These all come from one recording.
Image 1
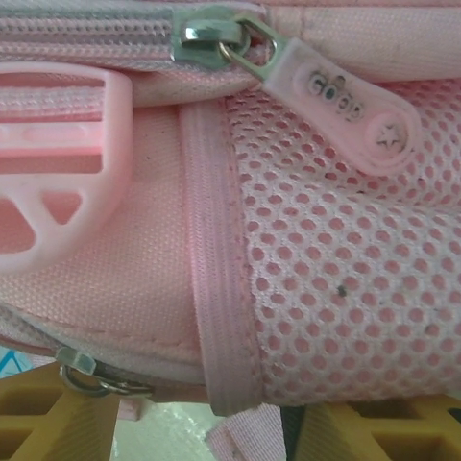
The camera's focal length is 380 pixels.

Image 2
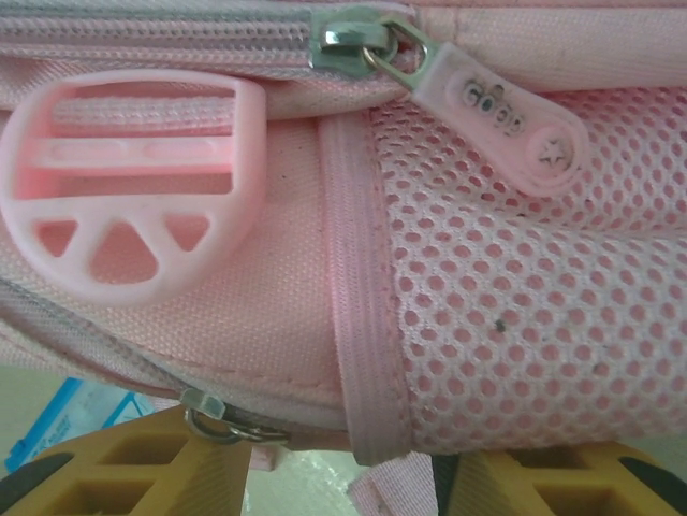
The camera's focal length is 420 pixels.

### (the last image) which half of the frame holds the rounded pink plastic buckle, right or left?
left

